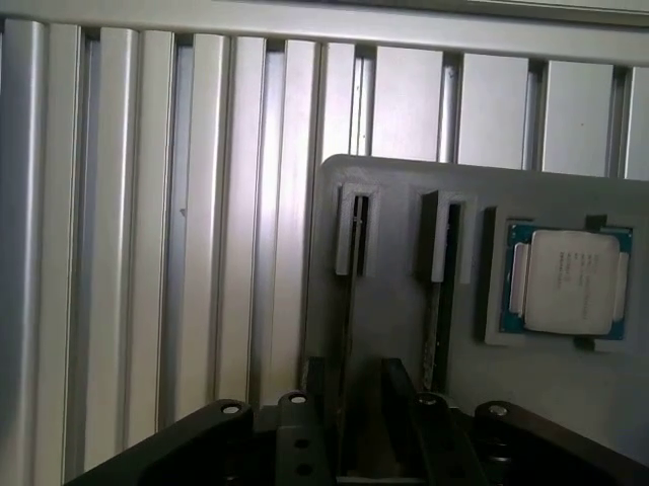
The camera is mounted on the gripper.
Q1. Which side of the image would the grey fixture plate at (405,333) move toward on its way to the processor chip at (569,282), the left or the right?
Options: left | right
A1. right

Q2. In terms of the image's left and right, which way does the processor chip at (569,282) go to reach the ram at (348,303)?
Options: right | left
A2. left

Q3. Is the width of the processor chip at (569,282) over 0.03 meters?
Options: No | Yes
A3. Yes

